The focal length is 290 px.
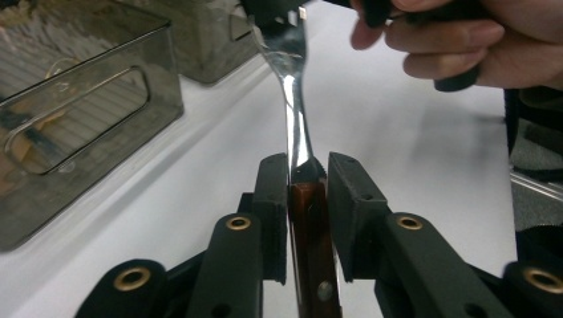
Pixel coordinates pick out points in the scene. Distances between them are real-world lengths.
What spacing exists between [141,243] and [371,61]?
300mm

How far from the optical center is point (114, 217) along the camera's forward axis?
0.577 ft

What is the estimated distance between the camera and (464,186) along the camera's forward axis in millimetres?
226

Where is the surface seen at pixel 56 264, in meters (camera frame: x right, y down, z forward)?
(-0.122, 0.057, 0.155)

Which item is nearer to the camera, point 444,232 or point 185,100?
point 444,232

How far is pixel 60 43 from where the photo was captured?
0.894 ft

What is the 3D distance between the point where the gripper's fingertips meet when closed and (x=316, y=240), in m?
0.03

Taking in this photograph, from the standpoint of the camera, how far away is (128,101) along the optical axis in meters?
0.23

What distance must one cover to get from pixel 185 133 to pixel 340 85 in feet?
0.54

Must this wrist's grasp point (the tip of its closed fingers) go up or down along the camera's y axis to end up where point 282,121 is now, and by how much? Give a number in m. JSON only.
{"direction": "up", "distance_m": 0.041}

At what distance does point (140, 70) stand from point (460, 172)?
25.1 centimetres

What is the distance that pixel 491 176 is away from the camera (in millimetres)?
236

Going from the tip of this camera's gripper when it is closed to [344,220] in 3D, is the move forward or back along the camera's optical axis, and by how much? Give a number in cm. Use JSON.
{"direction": "back", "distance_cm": 3.3}

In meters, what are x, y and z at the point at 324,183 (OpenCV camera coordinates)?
(0.015, 0.008, 0.098)

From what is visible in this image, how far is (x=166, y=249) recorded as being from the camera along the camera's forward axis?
167mm

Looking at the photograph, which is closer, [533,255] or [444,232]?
[444,232]

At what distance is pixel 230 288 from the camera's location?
0.167 ft

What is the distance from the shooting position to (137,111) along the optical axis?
194 millimetres

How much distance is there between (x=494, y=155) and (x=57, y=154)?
32.7 centimetres

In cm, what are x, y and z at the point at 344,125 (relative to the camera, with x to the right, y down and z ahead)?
(5.6, -3.1, 25.8)

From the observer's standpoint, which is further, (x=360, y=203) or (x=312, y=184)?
(x=312, y=184)

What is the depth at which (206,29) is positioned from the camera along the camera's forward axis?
23.2 centimetres

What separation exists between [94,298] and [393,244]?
60 millimetres

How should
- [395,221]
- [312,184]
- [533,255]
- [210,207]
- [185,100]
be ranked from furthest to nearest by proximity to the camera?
[533,255] > [185,100] > [210,207] > [312,184] > [395,221]

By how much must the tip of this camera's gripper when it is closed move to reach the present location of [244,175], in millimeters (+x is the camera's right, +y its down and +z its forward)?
(-36, 4, 95)

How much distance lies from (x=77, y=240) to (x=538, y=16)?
275 mm

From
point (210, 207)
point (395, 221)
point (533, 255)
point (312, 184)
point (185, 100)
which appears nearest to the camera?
point (395, 221)
